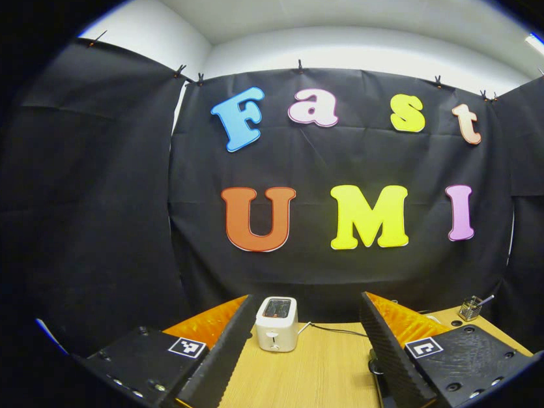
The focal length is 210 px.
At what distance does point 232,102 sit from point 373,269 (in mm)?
915

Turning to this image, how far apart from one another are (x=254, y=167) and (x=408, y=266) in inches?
28.06

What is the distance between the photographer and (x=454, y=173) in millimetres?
585

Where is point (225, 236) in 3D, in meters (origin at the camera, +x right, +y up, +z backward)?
(-0.176, -0.132, -0.747)

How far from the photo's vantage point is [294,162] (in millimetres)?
709

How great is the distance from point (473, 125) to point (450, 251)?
68.2 centimetres

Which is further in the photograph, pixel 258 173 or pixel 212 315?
pixel 258 173

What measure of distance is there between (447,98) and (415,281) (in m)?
0.95

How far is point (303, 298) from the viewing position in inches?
27.24

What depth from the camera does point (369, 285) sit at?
651 millimetres

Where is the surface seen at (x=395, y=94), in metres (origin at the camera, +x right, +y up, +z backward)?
(0.473, 0.524, -0.629)

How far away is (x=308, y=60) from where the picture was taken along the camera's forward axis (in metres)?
0.73

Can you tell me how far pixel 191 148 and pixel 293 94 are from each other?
469 millimetres

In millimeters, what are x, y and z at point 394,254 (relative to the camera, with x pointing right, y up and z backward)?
(436, -210, -638)

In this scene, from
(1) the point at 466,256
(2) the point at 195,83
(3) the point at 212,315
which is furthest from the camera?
(2) the point at 195,83

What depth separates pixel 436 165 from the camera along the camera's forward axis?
59.8 cm

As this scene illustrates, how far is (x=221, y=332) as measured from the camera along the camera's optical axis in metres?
0.09

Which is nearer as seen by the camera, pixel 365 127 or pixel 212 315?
pixel 212 315

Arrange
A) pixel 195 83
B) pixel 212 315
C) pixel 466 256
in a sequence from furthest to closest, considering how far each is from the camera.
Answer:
pixel 195 83 > pixel 466 256 > pixel 212 315

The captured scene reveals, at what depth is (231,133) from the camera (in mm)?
745

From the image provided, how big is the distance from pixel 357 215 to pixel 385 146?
307 mm

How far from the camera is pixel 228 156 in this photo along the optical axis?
0.75 m
